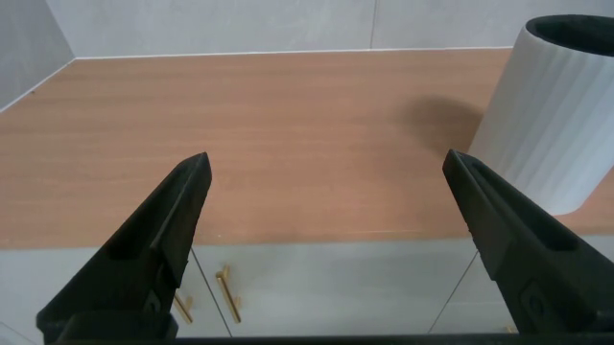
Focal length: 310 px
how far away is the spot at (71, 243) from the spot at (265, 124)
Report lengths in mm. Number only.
325

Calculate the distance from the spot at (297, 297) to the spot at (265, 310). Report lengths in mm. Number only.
76

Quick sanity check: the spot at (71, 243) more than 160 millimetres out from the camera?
yes

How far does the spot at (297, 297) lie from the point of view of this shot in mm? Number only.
499

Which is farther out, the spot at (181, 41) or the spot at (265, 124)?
spot at (181, 41)

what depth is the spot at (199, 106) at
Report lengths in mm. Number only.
595

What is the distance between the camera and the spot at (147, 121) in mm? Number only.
557

